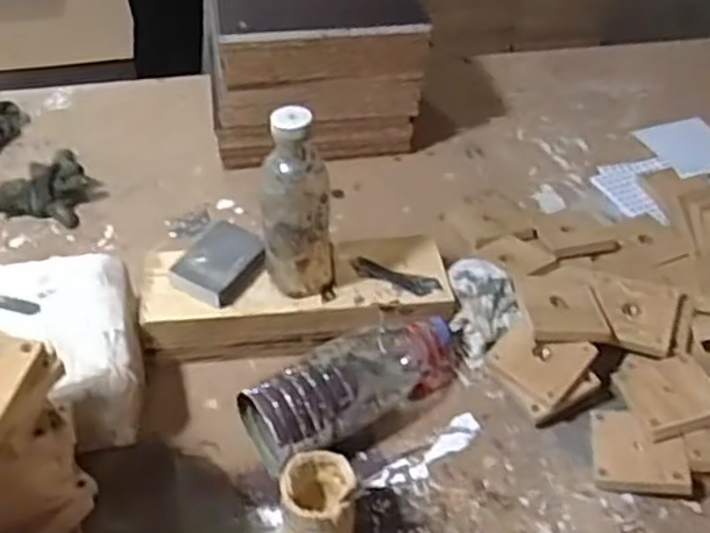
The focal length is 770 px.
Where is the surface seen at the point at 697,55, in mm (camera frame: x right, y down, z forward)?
(572, -358, 1313)

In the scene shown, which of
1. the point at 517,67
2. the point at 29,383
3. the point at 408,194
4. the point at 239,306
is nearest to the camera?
the point at 29,383

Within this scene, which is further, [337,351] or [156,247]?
[156,247]

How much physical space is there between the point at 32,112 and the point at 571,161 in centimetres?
85.2

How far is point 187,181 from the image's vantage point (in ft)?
3.51

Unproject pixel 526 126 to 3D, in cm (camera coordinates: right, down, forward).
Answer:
(27.9, -23.3, 127.2)

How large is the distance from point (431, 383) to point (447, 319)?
0.07m

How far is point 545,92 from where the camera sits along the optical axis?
1.34 metres

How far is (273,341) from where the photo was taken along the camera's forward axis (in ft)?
2.83

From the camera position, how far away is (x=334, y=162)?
3.743 feet

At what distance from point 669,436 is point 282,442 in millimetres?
378

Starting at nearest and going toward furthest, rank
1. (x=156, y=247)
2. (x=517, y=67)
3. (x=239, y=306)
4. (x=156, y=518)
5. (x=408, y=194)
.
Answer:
(x=156, y=518)
(x=239, y=306)
(x=156, y=247)
(x=408, y=194)
(x=517, y=67)

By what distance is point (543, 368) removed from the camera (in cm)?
83.9

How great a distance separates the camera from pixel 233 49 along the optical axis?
97.3 centimetres

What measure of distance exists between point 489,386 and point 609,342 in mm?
136

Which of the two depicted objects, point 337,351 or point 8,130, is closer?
point 337,351

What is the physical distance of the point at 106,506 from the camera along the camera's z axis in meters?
0.73

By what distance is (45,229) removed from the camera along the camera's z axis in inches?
39.34

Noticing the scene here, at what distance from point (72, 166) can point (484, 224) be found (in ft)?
1.86

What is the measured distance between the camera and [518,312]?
2.865 ft

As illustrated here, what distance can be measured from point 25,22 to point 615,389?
7.668 feet

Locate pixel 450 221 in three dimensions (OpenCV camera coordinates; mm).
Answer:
(126, -63, 1043)

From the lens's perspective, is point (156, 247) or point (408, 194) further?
point (408, 194)
